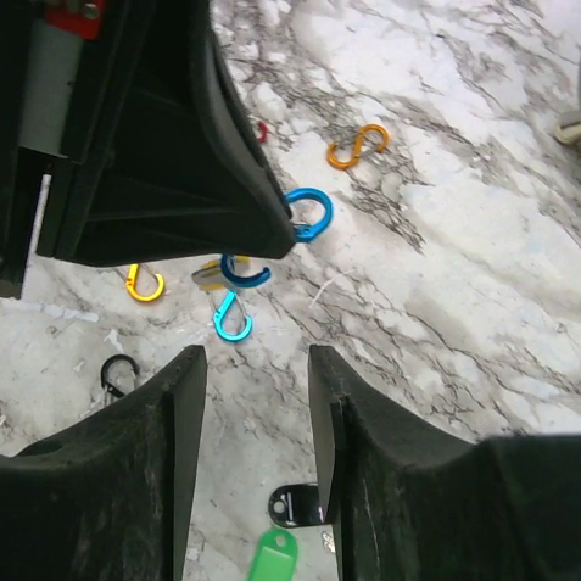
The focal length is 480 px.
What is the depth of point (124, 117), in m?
0.115
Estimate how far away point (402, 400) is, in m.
0.290
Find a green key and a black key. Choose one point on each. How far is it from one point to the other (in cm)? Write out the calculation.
Green key: at (274, 562), depth: about 25.2 cm
Black key: at (295, 502), depth: about 26.3 cm
Offset in the image plane: about 2.9 cm
Depth offset = 26.3 - 25.2 = 1.1 cm
Straight-line distance = sqrt(offset in the image plane^2 + depth offset^2) = sqrt(2.9^2 + 1.1^2) = 3.1 cm
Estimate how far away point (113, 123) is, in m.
0.098
